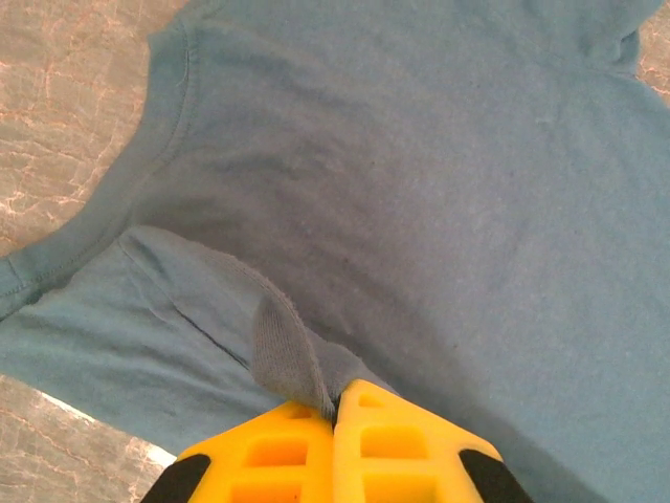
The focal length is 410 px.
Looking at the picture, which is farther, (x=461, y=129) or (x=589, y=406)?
(x=589, y=406)

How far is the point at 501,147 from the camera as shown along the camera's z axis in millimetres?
259

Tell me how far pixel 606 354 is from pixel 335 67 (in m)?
0.26

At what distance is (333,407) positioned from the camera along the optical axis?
0.08 metres

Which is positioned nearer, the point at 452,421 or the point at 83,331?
the point at 83,331

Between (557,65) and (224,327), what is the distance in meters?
0.26

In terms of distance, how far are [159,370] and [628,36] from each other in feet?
1.17

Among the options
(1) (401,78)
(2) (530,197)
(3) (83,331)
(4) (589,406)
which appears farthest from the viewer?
(4) (589,406)

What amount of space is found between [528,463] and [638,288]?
143mm

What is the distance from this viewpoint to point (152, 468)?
23.7cm

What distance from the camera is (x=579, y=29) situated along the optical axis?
262mm

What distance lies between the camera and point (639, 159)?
277 millimetres

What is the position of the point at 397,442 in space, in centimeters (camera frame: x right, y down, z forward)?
(1.1, 3.2, 6.9)

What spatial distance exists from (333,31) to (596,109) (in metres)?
0.18

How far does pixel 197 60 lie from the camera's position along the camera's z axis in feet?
0.73

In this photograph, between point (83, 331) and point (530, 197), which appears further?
point (530, 197)

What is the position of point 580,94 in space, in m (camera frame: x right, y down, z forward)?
(0.163, -0.103, 0.266)

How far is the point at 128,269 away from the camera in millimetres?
216

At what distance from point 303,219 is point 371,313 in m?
0.07

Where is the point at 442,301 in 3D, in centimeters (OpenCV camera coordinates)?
(7.1, 3.1, 26.0)

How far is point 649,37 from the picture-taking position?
27.1 cm

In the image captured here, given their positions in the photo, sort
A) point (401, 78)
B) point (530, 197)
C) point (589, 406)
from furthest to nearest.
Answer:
point (589, 406), point (530, 197), point (401, 78)

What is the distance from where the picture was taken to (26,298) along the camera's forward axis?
21.6cm
